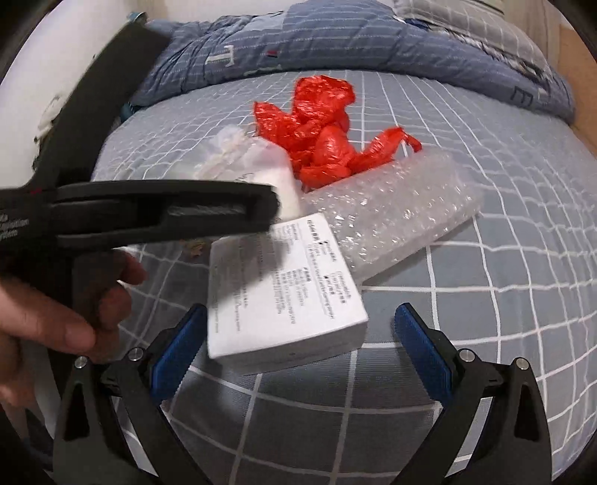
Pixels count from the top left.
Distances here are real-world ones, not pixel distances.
The segment joining the spot at (273,296) and the spot at (374,56) has a length of seventy-six centimetres.
The Euclidean distance from the spot at (296,252) to the spot at (248,110) measures thirty-nine centimetres.
Of the two, the spot at (312,388) and the spot at (248,110), the one nearest the camera is the spot at (312,388).
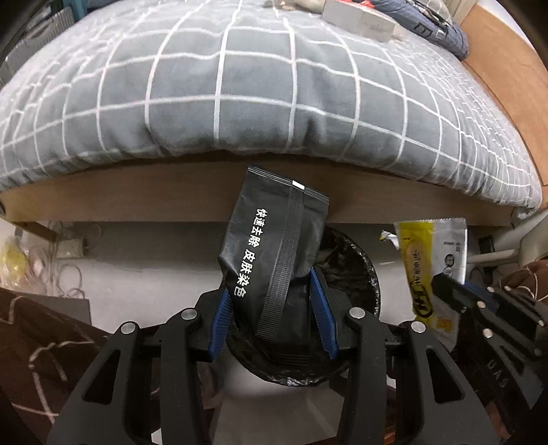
The segment joining the spot at (401,198) and the spot at (206,52) has a length of thirty centimetres.
The Euclidean distance from the spot at (440,184) to the spot at (148,147) measures thirty centimetres.
Of the two, the spot at (206,52) and the spot at (440,184), the one nearest the camera is the spot at (206,52).
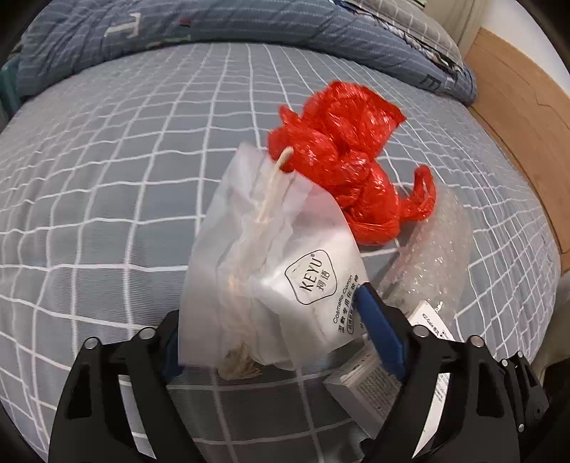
The segment joining the spot at (207,165) and the spot at (276,137) has a length of eight centimetres.
The Euclidean distance from the spot at (329,328) to the spot at (170,118) measures twenty-five centimetres.
Of the two, the spot at (207,165) and the spot at (416,352), the one nearest the camera is the spot at (416,352).
